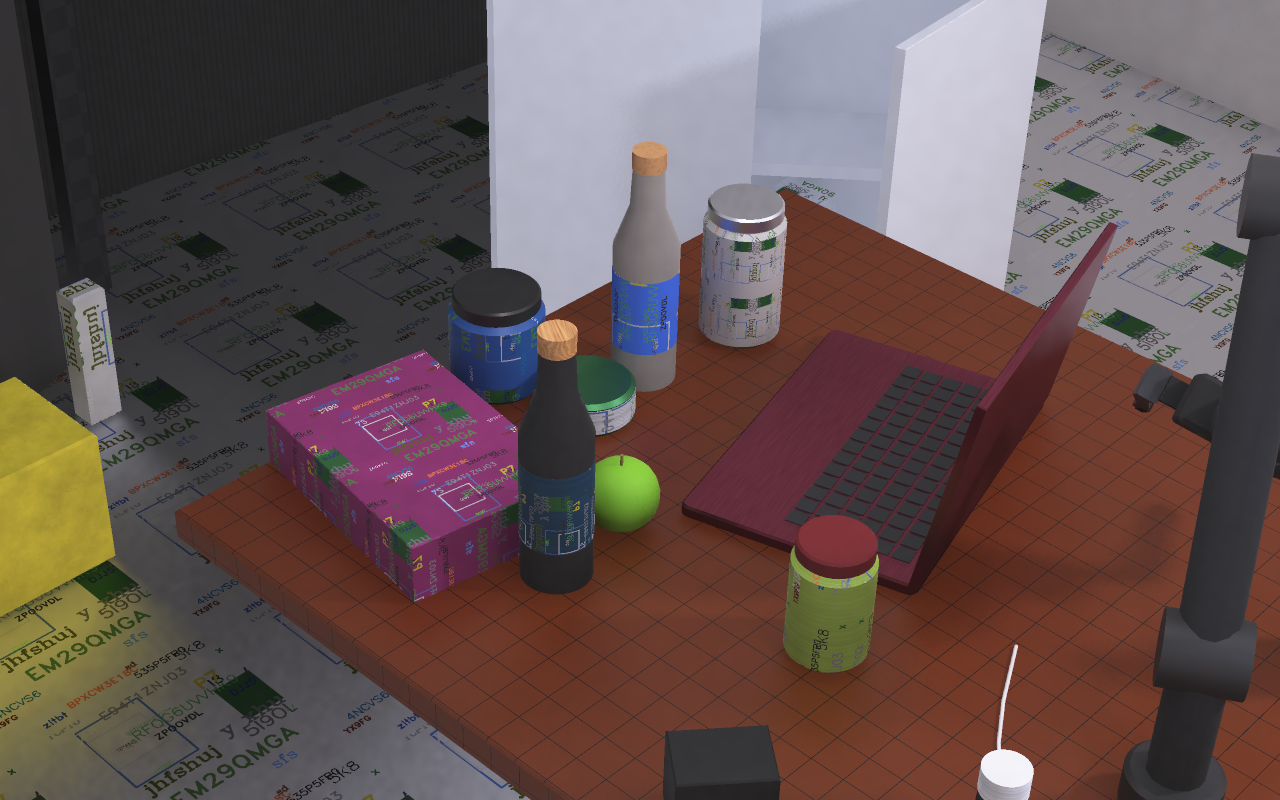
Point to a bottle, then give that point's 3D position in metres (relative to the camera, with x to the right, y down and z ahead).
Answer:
[556,471], at (-0.064, 0.054, 1.588)

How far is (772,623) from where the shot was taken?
1.637 meters

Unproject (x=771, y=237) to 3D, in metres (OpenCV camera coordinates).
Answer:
(0.119, -0.147, 1.885)

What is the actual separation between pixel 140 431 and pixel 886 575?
5.874 ft

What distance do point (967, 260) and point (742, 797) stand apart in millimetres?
1307

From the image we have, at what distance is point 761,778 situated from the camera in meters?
1.412

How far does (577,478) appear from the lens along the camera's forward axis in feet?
5.242

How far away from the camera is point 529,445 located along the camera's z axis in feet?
5.198

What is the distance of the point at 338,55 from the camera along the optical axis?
3974 mm

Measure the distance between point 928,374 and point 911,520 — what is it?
0.218m

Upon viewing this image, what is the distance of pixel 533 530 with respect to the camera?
162.8 centimetres

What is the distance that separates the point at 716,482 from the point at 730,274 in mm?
230

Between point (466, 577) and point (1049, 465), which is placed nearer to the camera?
point (466, 577)

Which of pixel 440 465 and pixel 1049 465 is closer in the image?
pixel 440 465

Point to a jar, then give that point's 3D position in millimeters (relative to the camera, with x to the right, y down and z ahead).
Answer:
(742, 266), at (93, -121, 1894)

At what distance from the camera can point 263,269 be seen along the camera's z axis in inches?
140.52

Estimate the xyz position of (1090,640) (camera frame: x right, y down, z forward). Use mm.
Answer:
(352, 188, 1630)

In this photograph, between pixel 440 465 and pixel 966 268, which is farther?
pixel 966 268

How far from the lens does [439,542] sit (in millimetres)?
1629
